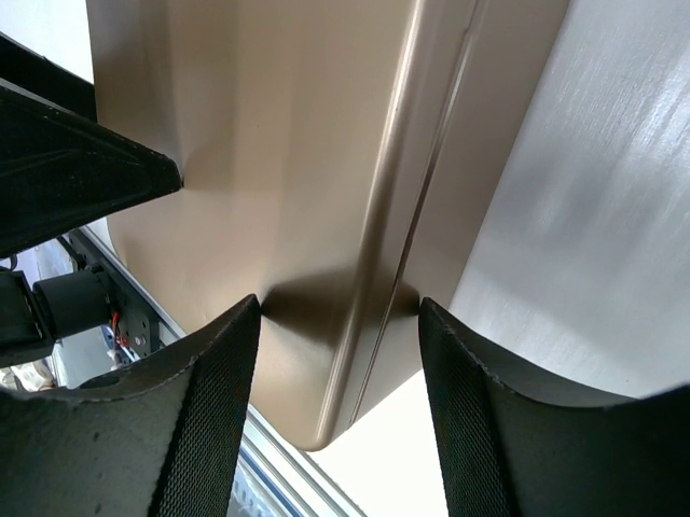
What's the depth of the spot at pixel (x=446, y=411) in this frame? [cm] 11.1 cm
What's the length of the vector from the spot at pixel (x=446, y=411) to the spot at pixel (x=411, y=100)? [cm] 7.8 cm
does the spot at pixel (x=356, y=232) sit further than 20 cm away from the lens No
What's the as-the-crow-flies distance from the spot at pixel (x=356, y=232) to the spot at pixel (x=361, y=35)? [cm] 4.5 cm
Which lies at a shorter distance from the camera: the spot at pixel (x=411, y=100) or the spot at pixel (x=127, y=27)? The spot at pixel (x=411, y=100)
